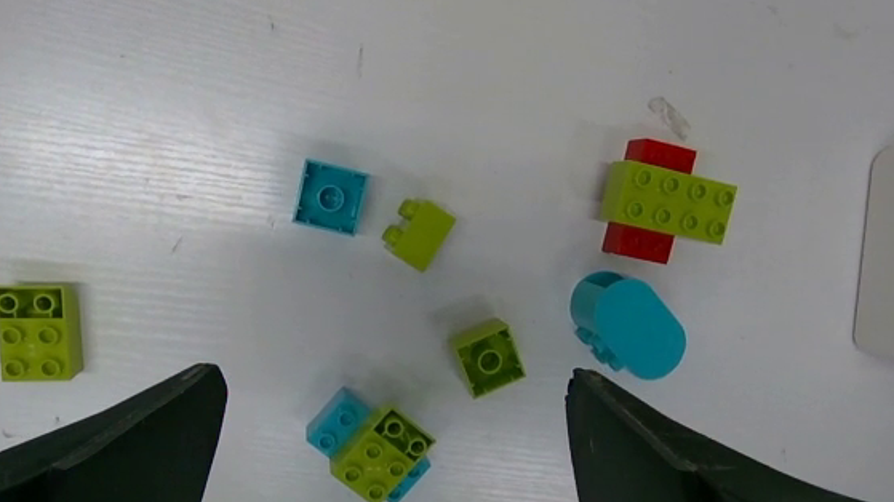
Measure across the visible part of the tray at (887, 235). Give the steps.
True span ≈ 12.7 cm
Edge pixels: (887, 144), (887, 360)
Apparent span = 360 - 144 = 216 px
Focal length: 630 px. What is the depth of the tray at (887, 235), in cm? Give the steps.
Depth = focal length * true span / apparent span = 630 * 12.7 / 216 = 37.0 cm
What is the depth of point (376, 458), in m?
0.32
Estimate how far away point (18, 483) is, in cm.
7.7
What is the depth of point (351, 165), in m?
0.33
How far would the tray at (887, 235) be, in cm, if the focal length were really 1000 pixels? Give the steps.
Depth = focal length * true span / apparent span = 1000 * 12.7 / 216 = 58.8 cm
